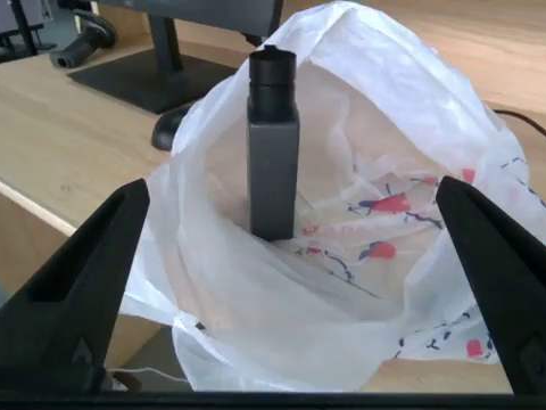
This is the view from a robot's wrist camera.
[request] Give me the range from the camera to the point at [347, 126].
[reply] 40.4cm.
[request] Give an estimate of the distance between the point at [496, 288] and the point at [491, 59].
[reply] 51.6cm.
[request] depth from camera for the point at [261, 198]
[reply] 25.9cm.
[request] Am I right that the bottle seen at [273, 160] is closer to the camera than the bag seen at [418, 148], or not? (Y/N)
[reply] Y.
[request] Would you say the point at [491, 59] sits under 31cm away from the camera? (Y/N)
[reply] N.
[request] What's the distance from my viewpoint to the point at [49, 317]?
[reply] 6.8cm.
